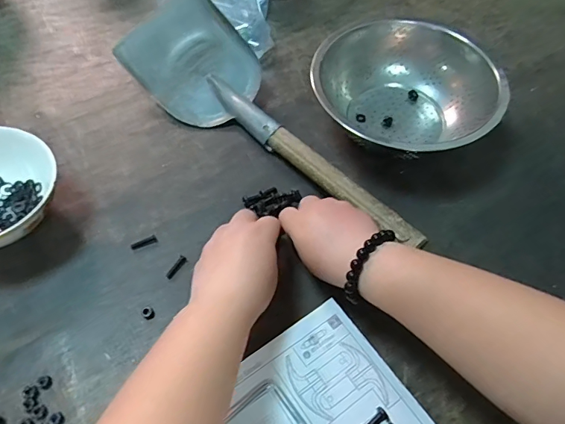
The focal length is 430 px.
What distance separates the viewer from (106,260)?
0.418 meters

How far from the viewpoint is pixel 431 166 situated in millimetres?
481

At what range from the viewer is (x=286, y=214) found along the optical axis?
1.297ft

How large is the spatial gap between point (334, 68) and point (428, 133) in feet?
0.453

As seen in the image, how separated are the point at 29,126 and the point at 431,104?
1.586 feet

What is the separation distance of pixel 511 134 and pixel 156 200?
432 mm

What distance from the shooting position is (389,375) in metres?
0.340

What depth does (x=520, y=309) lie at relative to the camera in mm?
273

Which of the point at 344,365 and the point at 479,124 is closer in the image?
the point at 344,365

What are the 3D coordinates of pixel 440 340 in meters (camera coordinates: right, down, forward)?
(0.110, 0.089, 0.293)

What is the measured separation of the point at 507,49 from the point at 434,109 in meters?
0.183

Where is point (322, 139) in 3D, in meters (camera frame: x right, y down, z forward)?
(0.048, -0.086, 0.509)

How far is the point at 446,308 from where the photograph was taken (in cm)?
28.9

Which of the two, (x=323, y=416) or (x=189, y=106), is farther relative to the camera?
(x=189, y=106)

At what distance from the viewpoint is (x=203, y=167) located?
1.595 ft

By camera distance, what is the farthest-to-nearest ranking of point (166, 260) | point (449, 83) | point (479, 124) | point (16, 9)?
point (16, 9) → point (449, 83) → point (479, 124) → point (166, 260)

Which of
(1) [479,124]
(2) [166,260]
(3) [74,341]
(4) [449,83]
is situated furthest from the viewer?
(4) [449,83]

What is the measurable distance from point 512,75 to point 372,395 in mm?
483

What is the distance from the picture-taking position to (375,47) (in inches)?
20.39

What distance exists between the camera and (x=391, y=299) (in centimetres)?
31.0

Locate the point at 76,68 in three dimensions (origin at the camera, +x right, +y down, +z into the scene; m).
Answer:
(-0.268, -0.186, 0.567)

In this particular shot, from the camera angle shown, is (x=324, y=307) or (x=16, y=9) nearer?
(x=324, y=307)

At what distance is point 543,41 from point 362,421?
586mm
